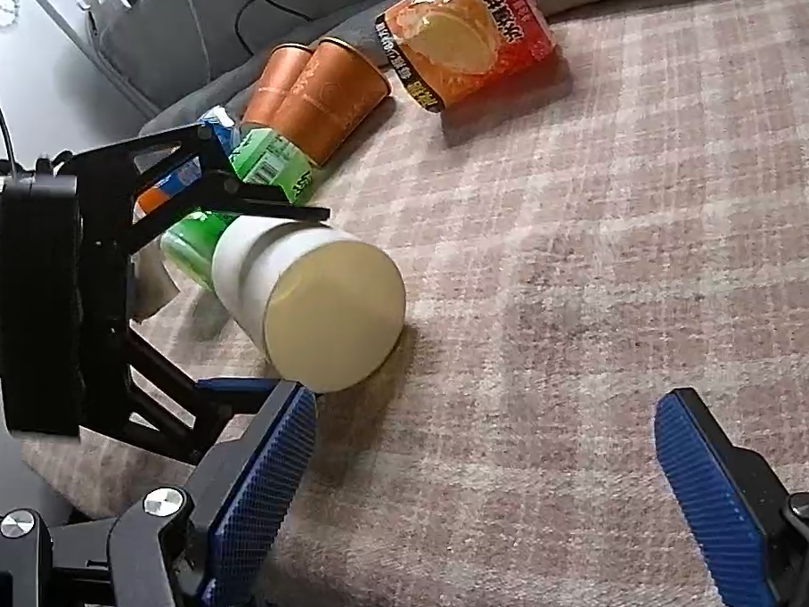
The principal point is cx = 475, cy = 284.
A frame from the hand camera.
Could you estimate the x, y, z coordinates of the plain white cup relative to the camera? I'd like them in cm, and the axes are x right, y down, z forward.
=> (-6.7, 2.1, 22.8)
